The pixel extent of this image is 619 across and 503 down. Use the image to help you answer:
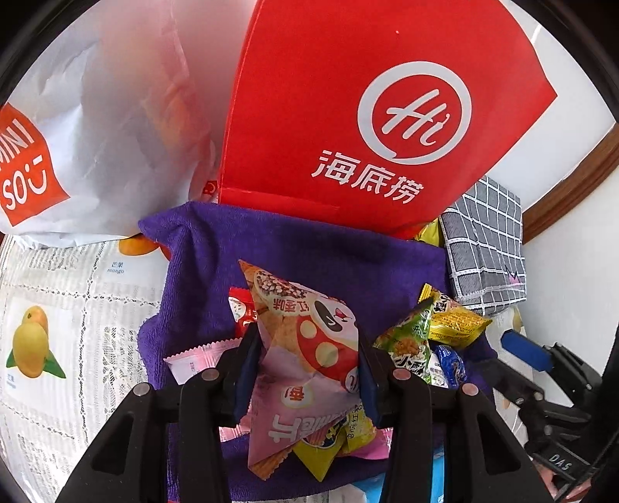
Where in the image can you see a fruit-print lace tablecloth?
[58,329]

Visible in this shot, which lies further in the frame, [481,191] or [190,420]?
[481,191]

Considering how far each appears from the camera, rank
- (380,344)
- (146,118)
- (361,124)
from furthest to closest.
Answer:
(380,344) → (361,124) → (146,118)

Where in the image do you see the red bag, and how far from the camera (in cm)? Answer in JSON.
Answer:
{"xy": [368, 108], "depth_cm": 11.4}

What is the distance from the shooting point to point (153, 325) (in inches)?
4.82

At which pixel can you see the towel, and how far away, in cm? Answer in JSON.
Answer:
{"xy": [309, 255], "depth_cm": 21.2}

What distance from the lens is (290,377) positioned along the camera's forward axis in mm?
84

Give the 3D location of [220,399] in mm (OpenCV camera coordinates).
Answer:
(-28, 44, 67)

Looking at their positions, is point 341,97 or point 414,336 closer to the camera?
point 341,97

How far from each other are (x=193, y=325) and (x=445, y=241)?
27.5 centimetres

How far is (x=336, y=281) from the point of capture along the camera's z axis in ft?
0.71

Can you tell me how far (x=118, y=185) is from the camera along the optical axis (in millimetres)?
109

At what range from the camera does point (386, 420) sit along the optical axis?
0.06m

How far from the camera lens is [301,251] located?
0.21 meters

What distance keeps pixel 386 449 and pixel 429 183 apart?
0.692 feet

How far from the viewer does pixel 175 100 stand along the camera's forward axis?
0.360 feet

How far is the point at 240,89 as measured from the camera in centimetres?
9.8

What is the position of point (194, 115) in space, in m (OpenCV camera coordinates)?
(-0.085, -0.117, 0.138)

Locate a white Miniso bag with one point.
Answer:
(89, 154)

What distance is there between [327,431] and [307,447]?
0.067 feet

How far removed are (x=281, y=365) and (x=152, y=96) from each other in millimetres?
157
